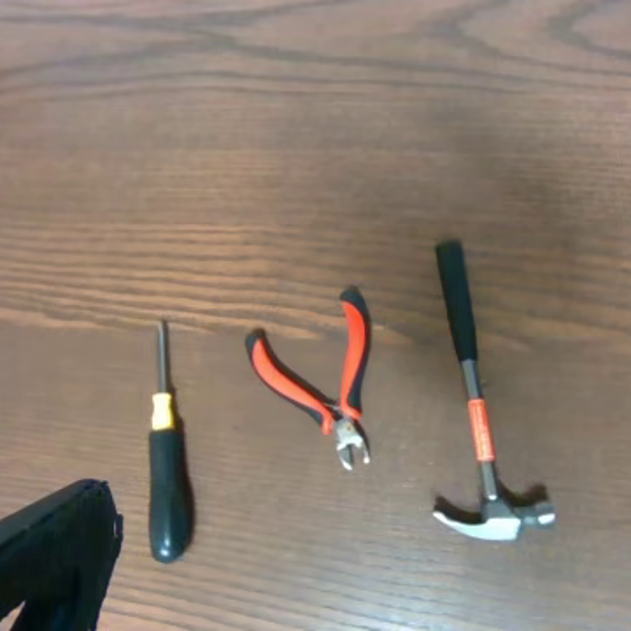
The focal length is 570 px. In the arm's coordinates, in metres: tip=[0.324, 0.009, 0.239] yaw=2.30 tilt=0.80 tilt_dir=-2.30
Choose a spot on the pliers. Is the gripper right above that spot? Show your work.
Pliers: pixel (339, 414)
Spot straight below the gripper: (437, 515)
Error right in the picture ~ -0.060 m
Error up in the picture ~ 0.058 m
Picture right, in the arm's axes = (cos(yaw), sin(yaw)) = (cos(2.30), sin(2.30)) = (-0.666, 0.746)
Picture up, in the arm's axes = (-sin(yaw), cos(yaw)) = (-0.746, -0.666)
Move = error right * picture right + error up * picture up = -0.060 * (-0.666, 0.746) + 0.058 * (-0.746, -0.666) = (-0.003, -0.083) m
New position = tip + move = (0.324, 0.009) + (-0.003, -0.083) = (0.321, -0.074) m
Distance to move = sqrt((-0.003)**2 + (-0.083)**2) = 0.083 m
Lined up (within 0.02 m)? 0.083 >= 0.02, so no
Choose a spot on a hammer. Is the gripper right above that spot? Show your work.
Hammer: pixel (493, 524)
Spot straight below the gripper: (437, 515)
Error right in the picture ~ 0.031 m
Error up in the picture ~ -0.005 m
Picture right, in the arm's axes = (cos(yaw), sin(yaw)) = (cos(2.30), sin(2.30)) = (-0.666, 0.746)
Picture up, in the arm's axes = (-sin(yaw), cos(yaw)) = (-0.746, -0.666)
Move = error right * picture right + error up * picture up = 0.031 * (-0.666, 0.746) + (-0.005) * (-0.746, -0.666) = (-0.017, 0.026) m
New position = tip + move = (0.324, 0.009) + (-0.017, 0.026) = (0.307, 0.035) m
Distance to move = sqrt((-0.017)**2 + 0.026**2) = 0.031 m
Lined up (within 0.02 m)? 0.031 >= 0.02, so no
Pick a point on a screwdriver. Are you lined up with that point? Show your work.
Screwdriver: pixel (170, 489)
Spot straight below the gripper: (437, 515)
Error right in the picture ~ -0.159 m
Error up in the picture ~ 0.012 m
Picture right, in the arm's axes = (cos(yaw), sin(yaw)) = (cos(2.30), sin(2.30)) = (-0.666, 0.746)
Picture up, in the arm's axes = (-sin(yaw), cos(yaw)) = (-0.746, -0.666)
Move = error right * picture right + error up * picture up = -0.159 * (-0.666, 0.746) + 0.012 * (-0.746, -0.666) = (0.097, -0.127) m
New position = tip + move = (0.324, 0.009) + (0.097, -0.127) = (0.421, -0.118) m
Distance to move = sqrt(0.097**2 + (-0.127)**2) = 0.160 m
Lined up (within 0.02 m)? 0.160 >= 0.02, so no
